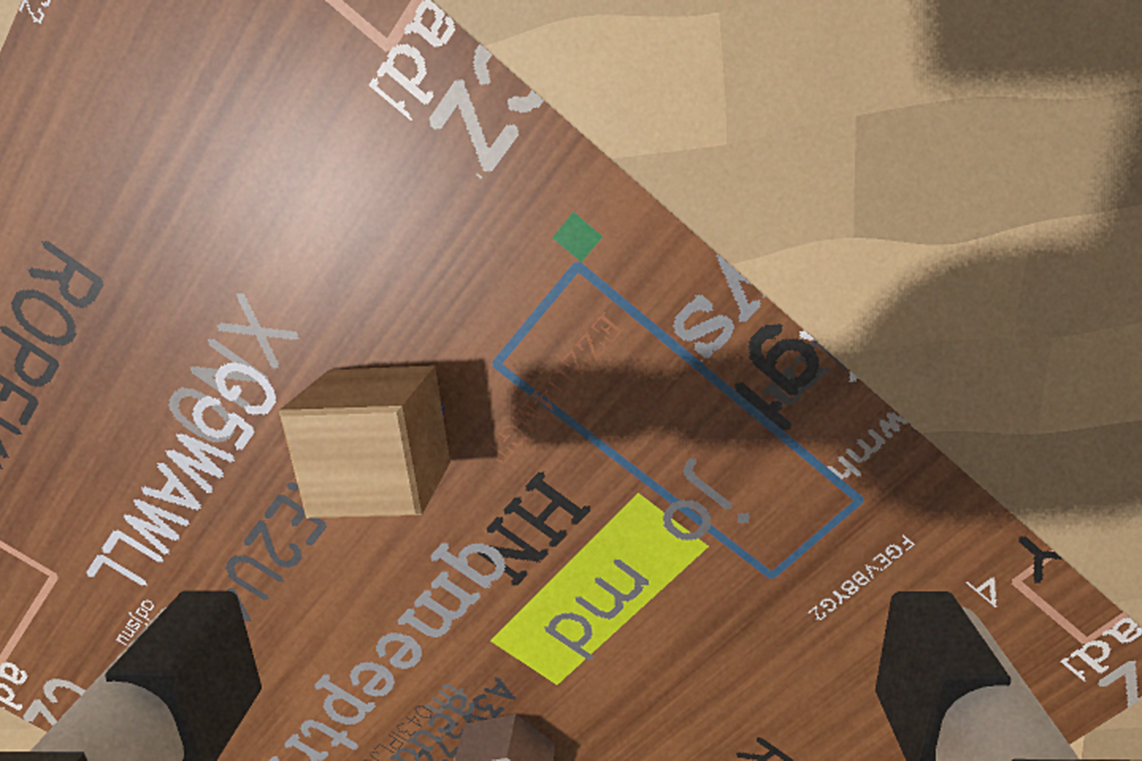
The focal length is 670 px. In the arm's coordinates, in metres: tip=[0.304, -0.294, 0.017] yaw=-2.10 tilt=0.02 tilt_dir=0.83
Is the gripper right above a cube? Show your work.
Cube: pixel (367, 441)
Where the gripper would land: (593, 422)
Gap right in the picture ≈ -0.051 m
Gap up in the picture ≈ 0.008 m, ignoring height (the point only appears below the landing spot because of the viewpoint)
Picture right, in the arm's axes = (cos(yaw), sin(yaw)) = (cos(-2.10), sin(-2.10)) = (-0.505, -0.863)
Picture up, in the arm's axes = (-sin(yaw), cos(yaw)) = (0.863, -0.505)
Move = gap right × picture right + gap up × picture up = -0.051 × (-0.505, -0.863) + 0.008 × (0.863, -0.505) = (0.033, 0.040) m
New position = tip + move = (0.304, -0.294) + (0.033, 0.040) = (0.337, -0.254) m
Distance to move = √(0.033² + 0.040²) = 0.052 m
Lined up (within 0.02 m)? 0.052 ≥ 0.02, so no
